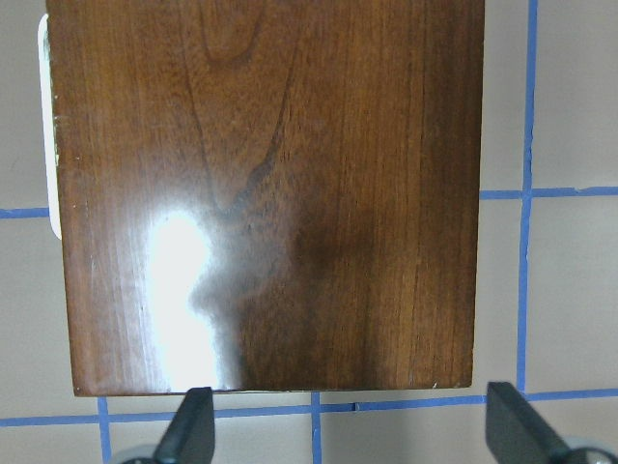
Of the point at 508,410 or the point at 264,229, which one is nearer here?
the point at 508,410

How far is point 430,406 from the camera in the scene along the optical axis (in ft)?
1.737

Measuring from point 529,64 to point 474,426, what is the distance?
1.388 ft

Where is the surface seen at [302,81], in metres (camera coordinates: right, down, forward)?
(-0.006, -0.091, 0.271)

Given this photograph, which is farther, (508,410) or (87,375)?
(87,375)

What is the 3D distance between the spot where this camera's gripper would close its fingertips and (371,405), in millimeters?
394

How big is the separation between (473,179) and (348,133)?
0.085 metres

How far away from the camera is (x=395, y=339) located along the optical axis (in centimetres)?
29.2

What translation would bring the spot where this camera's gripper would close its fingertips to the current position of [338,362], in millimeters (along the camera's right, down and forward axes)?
(5, 27, 132)

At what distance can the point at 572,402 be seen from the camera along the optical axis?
1.768 feet

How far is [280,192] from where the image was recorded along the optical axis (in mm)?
279

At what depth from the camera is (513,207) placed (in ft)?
1.661

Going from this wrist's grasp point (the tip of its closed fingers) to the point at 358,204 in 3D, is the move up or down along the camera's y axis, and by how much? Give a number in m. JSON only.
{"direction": "up", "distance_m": 0.075}

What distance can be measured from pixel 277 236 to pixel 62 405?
1.299ft

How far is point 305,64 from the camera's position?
27.0 cm

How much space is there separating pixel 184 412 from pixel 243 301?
0.519 ft

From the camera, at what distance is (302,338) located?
0.290 meters

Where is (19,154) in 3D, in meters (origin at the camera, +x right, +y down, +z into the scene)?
(-0.310, -0.081, 0.470)

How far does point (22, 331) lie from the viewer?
493 mm

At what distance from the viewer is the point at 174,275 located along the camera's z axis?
0.927ft

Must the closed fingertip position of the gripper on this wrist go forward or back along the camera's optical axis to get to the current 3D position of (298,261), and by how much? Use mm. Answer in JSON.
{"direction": "forward", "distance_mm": 124}

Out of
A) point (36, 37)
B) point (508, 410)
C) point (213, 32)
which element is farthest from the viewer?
point (36, 37)

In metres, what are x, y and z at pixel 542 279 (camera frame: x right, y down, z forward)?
(0.266, 0.056, 0.518)

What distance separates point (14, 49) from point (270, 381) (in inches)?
17.03

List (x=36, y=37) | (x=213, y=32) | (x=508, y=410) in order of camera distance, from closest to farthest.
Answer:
(x=508, y=410)
(x=213, y=32)
(x=36, y=37)

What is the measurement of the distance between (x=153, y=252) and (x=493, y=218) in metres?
0.382

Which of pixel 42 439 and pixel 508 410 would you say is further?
pixel 42 439
